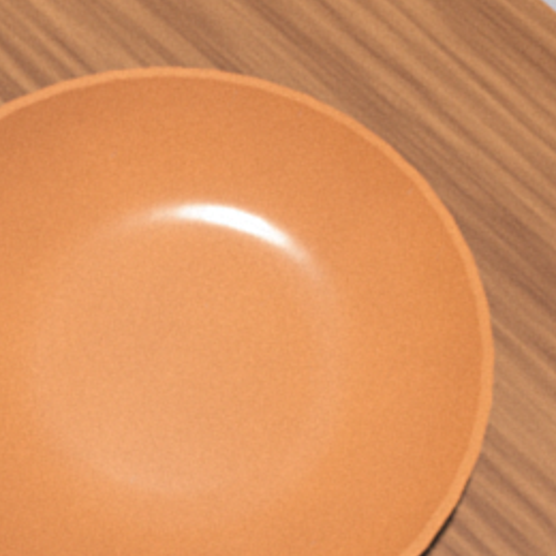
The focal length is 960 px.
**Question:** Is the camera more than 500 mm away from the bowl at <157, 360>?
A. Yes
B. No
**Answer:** B

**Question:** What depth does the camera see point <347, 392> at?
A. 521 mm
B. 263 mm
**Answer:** B

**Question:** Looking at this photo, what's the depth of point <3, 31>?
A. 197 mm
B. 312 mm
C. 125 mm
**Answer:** B

